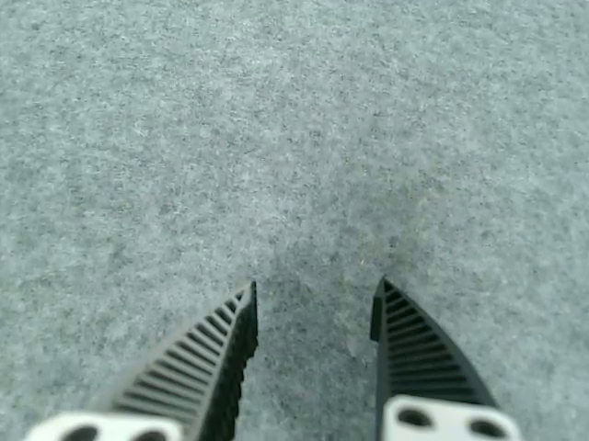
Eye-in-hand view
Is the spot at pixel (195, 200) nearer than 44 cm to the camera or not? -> Yes
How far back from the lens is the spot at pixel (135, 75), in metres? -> Approx. 0.191 m
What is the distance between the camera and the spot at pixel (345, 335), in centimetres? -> Approx. 16.9 cm
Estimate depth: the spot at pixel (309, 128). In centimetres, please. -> Approx. 19.4 cm
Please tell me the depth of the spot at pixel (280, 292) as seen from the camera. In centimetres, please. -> Approx. 17.4 cm
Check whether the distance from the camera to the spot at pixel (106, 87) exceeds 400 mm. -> No
